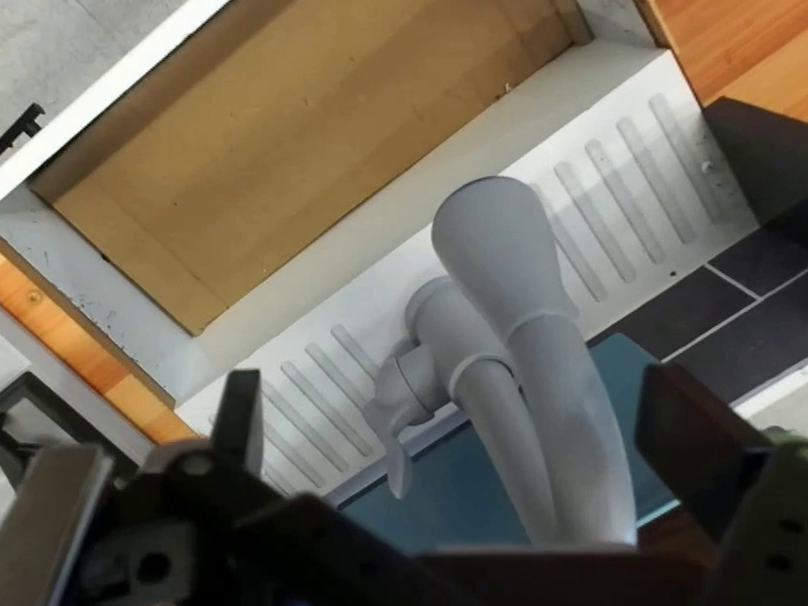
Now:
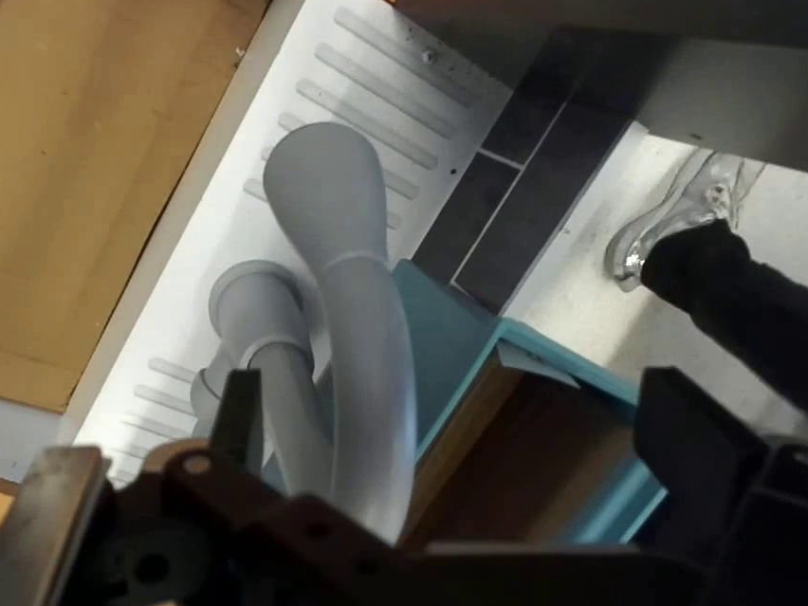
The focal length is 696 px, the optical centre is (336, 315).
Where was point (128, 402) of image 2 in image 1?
[296, 354]
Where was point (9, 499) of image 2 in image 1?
[150, 395]
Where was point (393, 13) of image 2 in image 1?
[698, 117]
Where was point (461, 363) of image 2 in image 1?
hidden
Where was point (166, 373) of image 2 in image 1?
[341, 342]
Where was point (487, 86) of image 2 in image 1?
[740, 213]
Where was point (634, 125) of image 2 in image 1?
out of view
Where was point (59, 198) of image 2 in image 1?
[296, 147]
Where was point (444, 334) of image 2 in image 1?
hidden
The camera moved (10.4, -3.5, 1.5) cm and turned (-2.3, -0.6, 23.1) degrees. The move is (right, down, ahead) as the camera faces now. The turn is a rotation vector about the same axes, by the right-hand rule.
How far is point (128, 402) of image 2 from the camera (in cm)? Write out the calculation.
Match in image 1: (296, 354)
Lens distortion: small
Corrected for the turn = (296, 354) rotated by (2.3, 0.6, -23.1) degrees = (316, 338)
Shift in x = 316 - 128 = 188 px
Pixels from centre = 316 - 336 = -20 px
Depth = (focal length × move right - pixels from centre × move ahead) / shift = (696 × 10.4 - (-20) × 1.5) / 188 = (7238.4 - (-30)) / 188 = 7268.4 / 188 = 38.7 cm
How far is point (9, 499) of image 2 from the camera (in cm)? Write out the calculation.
Match in image 1: (150, 395)
Lens distortion: small
Corrected for the turn = (150, 395) rotated by (2.3, 0.6, -23.1) degrees = (199, 432)
Shift in x = 199 - 9 = 190 px
Pixels from centre = 199 - 336 = -137 px
Depth = (focal length × move right - pixels from centre × move ahead) / shift = (696 × 10.4 - (-137) × 1.5) / 190 = (7238.4 - (-205.5)) / 190 = 7443.9 / 190 = 39.2 cm
